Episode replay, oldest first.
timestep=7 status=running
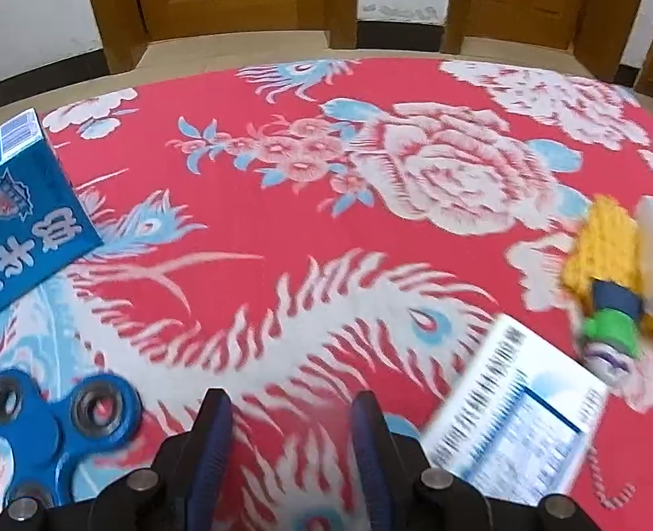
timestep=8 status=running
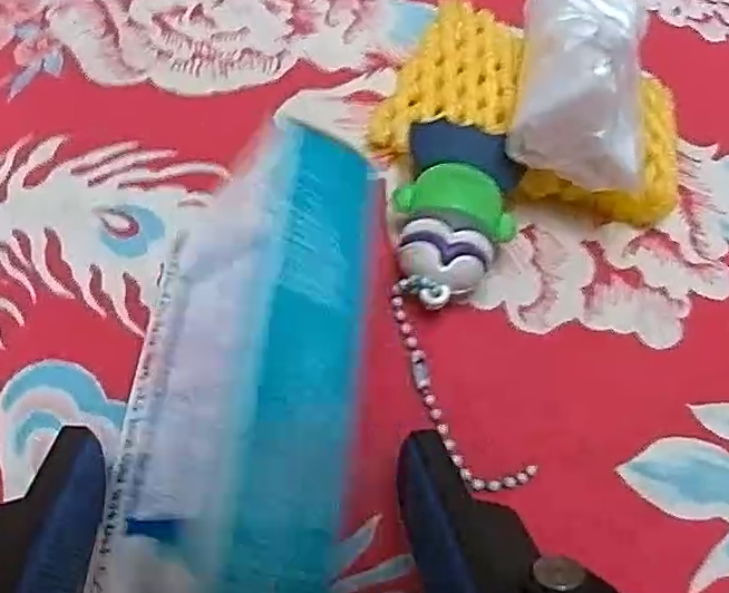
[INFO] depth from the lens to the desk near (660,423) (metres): 0.149
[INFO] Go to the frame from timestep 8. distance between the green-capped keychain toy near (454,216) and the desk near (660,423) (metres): 0.069
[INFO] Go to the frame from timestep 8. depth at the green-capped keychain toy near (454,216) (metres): 0.148
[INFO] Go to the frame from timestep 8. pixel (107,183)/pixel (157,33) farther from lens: pixel (157,33)
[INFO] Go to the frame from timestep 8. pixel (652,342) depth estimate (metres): 0.160
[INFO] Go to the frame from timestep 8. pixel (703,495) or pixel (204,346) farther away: pixel (703,495)
